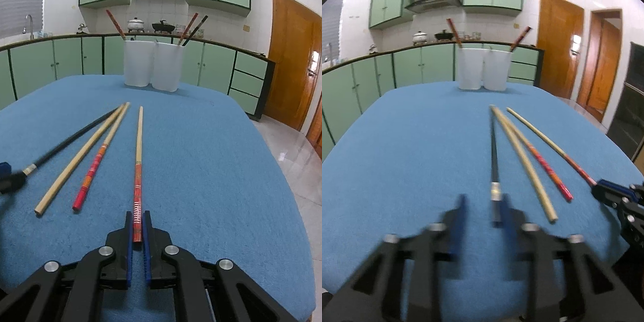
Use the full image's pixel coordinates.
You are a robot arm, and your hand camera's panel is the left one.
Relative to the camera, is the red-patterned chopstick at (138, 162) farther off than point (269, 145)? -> no
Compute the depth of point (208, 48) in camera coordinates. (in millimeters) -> 1625 millimeters
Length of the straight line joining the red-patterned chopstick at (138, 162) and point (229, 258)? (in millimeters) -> 125 millimeters
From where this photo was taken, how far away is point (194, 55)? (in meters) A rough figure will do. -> 1.72 meters
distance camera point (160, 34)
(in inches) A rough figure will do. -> 66 inches
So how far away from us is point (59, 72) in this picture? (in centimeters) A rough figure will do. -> 142 centimeters
